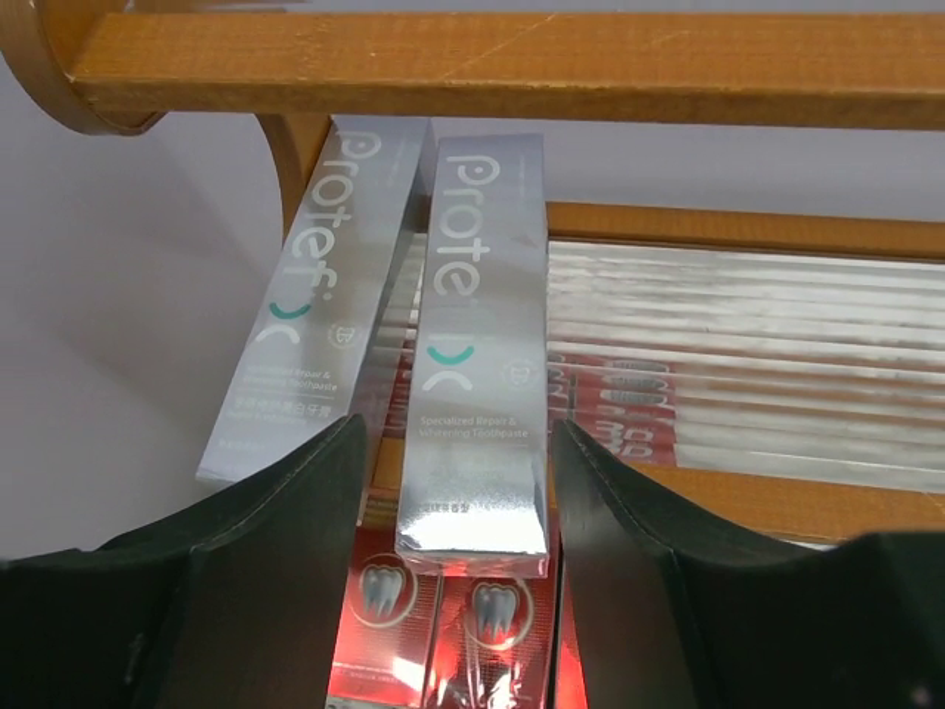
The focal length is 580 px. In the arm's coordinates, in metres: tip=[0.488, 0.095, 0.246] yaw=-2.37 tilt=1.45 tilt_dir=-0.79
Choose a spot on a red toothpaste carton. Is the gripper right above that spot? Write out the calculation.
Red toothpaste carton: at (493, 641)
Going straight down, the gripper lands at: (460, 470)
Offset right in the image ~ 0.003 m
Offset up in the image ~ -0.030 m
Image right, in the arm's axes = (cos(yaw), sin(yaw)) = (cos(-2.37), sin(-2.37)) = (-0.717, -0.697)
Image up, in the arm's axes = (-sin(yaw), cos(yaw)) = (0.697, -0.717)
Move = offset right * image right + offset up * image up = 0.003 * (-0.717, -0.697) + (-0.030) * (0.697, -0.717) = (-0.023, 0.019) m
Target = tip + move = (0.488, 0.095) + (-0.023, 0.019) = (0.465, 0.114) m
Length of the move = sqrt((-0.023)**2 + 0.019**2) = 0.030 m
Lined up (within 0.02 m)? 0.030 >= 0.02, so no
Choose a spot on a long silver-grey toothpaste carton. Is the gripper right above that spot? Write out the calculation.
Long silver-grey toothpaste carton: at (474, 494)
Going straight down, the gripper lands at: (460, 470)
Offset right in the image ~ 0.004 m
Offset up in the image ~ -0.007 m
Image right, in the arm's axes = (cos(yaw), sin(yaw)) = (cos(-2.37), sin(-2.37)) = (-0.717, -0.697)
Image up, in the arm's axes = (-sin(yaw), cos(yaw)) = (0.697, -0.717)
Move = offset right * image right + offset up * image up = 0.004 * (-0.717, -0.697) + (-0.007) * (0.697, -0.717) = (-0.008, 0.002) m
Target = tip + move = (0.488, 0.095) + (-0.008, 0.002) = (0.480, 0.097) m
Length of the move = sqrt((-0.008)**2 + 0.002**2) = 0.008 m
Lined up (within 0.02 m)? 0.008 < 0.02, so yes
